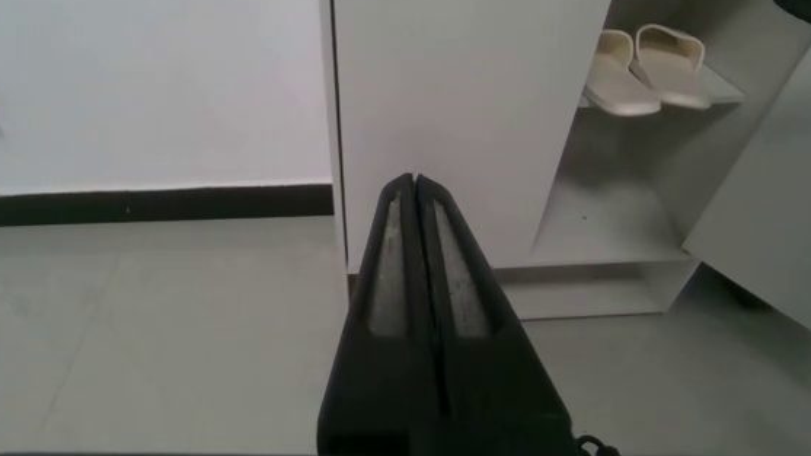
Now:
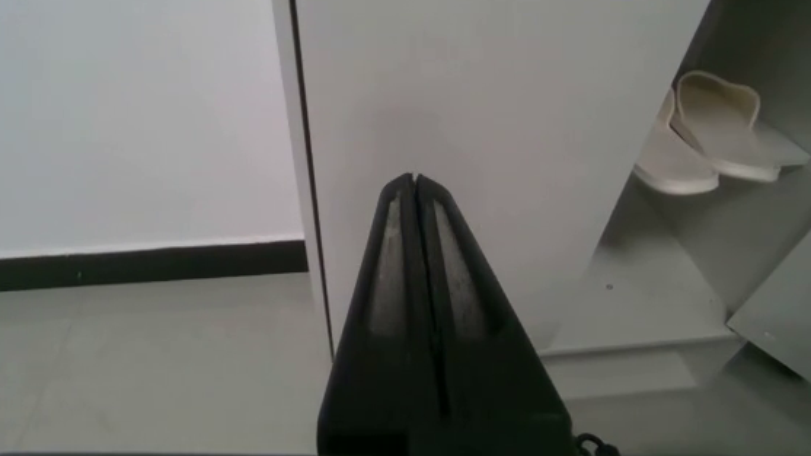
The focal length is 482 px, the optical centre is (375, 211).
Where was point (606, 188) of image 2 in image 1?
[566, 101]
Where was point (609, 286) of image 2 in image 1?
[584, 216]
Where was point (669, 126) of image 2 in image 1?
[627, 68]
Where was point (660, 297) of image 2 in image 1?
[627, 226]
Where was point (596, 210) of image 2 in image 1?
[559, 121]
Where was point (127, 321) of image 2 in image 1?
[170, 249]
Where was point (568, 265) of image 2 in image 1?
[540, 173]
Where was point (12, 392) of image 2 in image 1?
[75, 300]
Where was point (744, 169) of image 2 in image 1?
[683, 98]
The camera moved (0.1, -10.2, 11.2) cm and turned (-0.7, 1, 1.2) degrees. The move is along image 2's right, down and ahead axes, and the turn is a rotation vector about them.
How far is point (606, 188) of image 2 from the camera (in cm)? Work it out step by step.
In image 1: (566, 101)
Lens distortion: small
Without the rotation = (566, 101) rotated by (0.7, -1, -1.2) degrees = (554, 92)
Disparity in y = 92 - 188 = -96 px
Pixels from centre = 92 - 211 = -119 px
Depth = (focal length * move down - pixels from centre * move ahead) / disparity = (482 * (-10.2) - (-119) * 11.2) / (-96) = (-4916.4 - (-1332.8)) / (-96) = -3583.6 / (-96) = 37.3 cm
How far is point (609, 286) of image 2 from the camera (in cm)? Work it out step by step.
In image 1: (584, 216)
Lens distortion: small
Without the rotation = (584, 216) rotated by (0.7, -1, -1.2) degrees = (574, 206)
Disparity in y = 206 - 286 = -80 px
Pixels from centre = 206 - 211 = -5 px
Depth = (focal length * move down - pixels from centre * move ahead) / disparity = (482 * (-10.2) - (-5) * 11.2) / (-80) = (-4916.4 - (-56)) / (-80) = -4860.4 / (-80) = 60.8 cm
